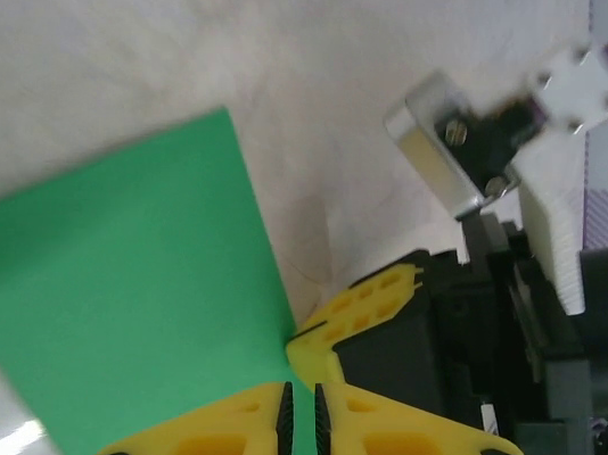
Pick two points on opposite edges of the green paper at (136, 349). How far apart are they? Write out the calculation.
Real size ~ 9.9 cm
Opposite edges: (15, 387), (287, 303)
Size in pixels = sqrt((287 - 15)**2 + (387 - 303)**2) = 285 px
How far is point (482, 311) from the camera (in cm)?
14.3
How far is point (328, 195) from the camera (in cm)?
19.8
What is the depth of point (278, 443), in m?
0.069
